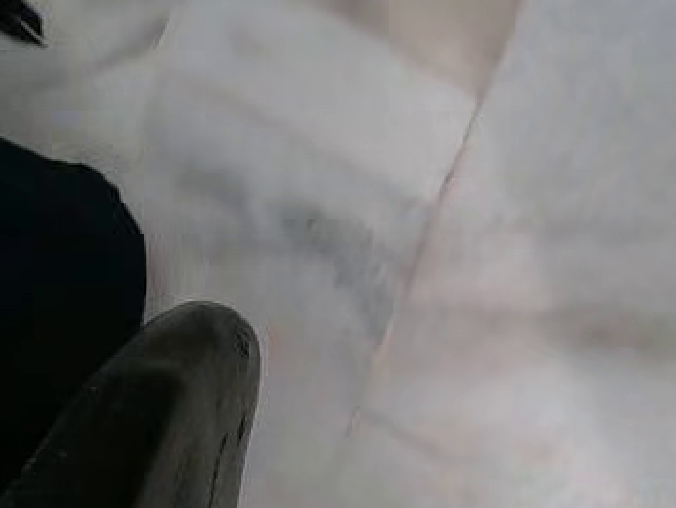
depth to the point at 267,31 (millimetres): 723
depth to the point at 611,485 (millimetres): 581
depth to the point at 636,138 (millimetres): 644
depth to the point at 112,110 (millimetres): 731
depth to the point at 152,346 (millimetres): 82
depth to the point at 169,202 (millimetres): 697
